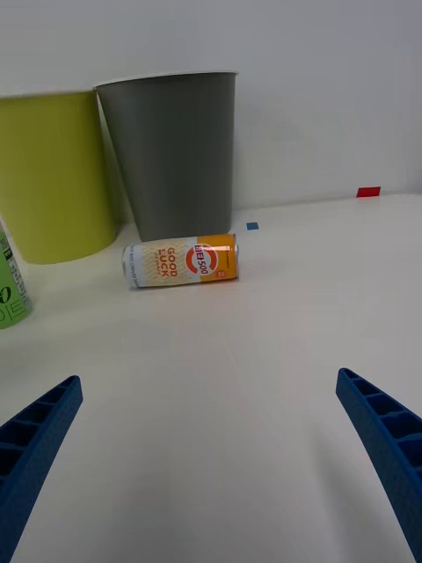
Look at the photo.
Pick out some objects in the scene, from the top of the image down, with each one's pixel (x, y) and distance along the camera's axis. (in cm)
gray trash bin: [171, 135], 44.7 cm
yellow trash bin: [55, 202], 48.7 cm
orange and white can: [175, 261], 39.2 cm

